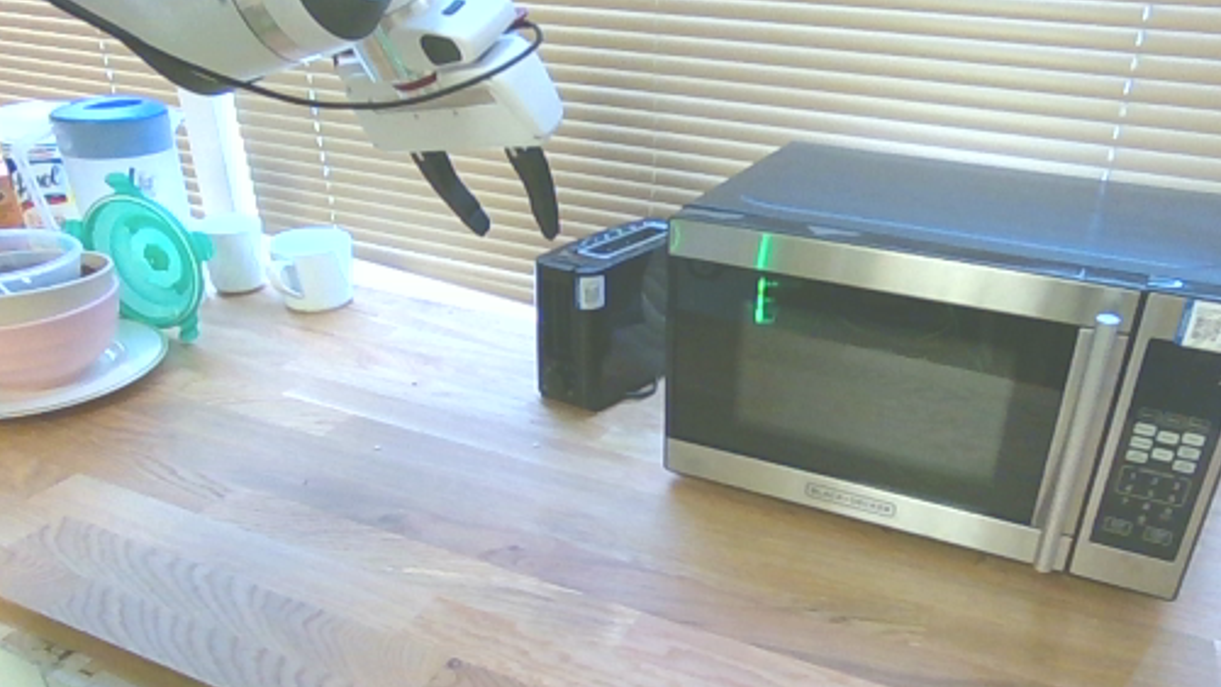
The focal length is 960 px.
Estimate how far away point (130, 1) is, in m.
0.592
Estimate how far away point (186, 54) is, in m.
0.625
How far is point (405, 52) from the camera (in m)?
0.695
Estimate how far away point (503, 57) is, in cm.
69.2
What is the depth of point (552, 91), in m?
0.725
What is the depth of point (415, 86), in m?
0.732
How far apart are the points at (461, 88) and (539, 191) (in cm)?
10.1
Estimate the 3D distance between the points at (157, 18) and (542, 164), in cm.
28.9
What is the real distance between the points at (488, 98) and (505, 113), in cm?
1.6
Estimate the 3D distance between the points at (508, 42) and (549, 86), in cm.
4.3
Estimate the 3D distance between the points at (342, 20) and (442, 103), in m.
0.157
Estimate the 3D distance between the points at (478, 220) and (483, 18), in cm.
21.9
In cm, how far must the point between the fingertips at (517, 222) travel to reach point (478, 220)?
4.0
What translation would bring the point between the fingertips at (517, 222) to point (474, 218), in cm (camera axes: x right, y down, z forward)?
-4.1, -0.6, 0.8
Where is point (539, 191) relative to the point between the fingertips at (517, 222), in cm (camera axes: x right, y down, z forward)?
2.7, -1.1, -6.4
